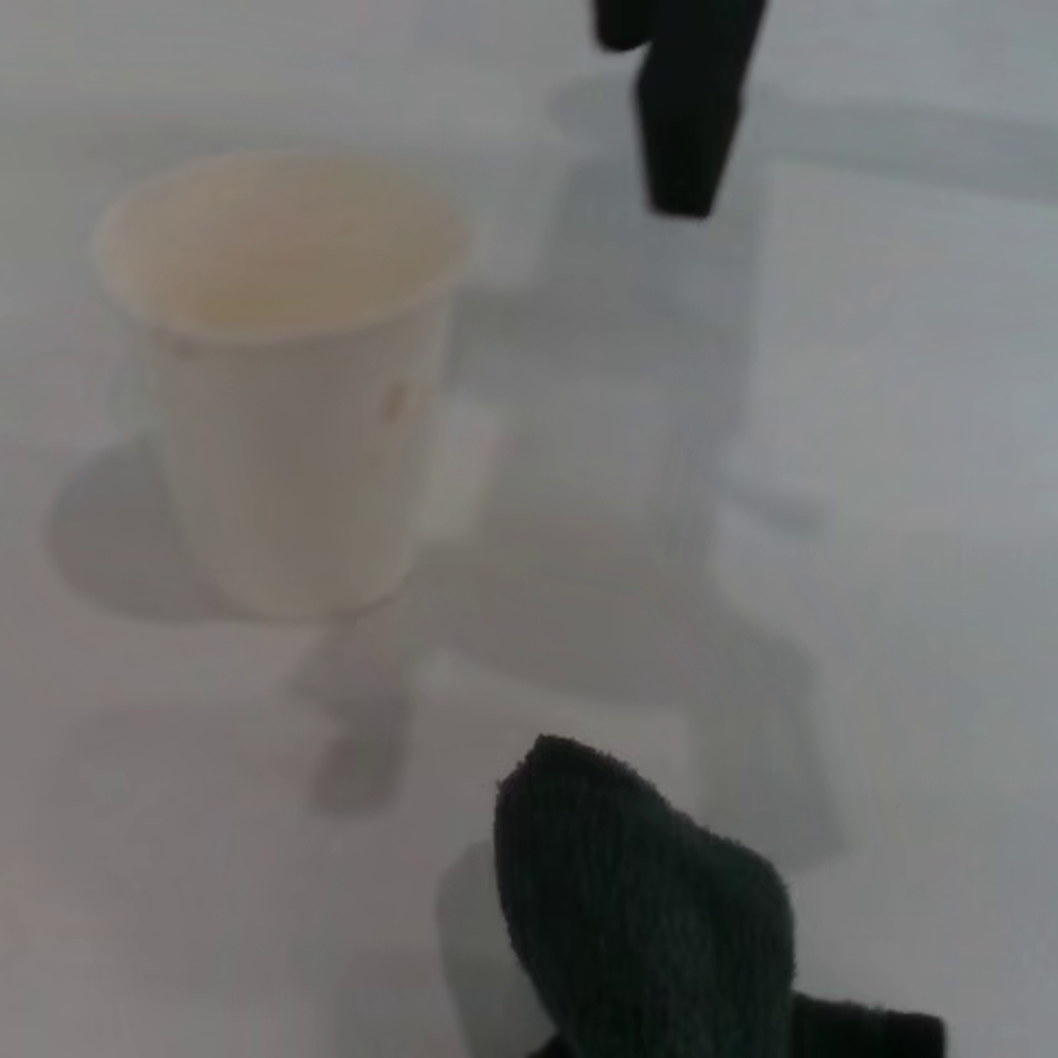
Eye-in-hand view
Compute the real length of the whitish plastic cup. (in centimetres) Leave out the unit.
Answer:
9.3
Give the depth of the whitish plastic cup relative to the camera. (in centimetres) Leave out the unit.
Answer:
23.1
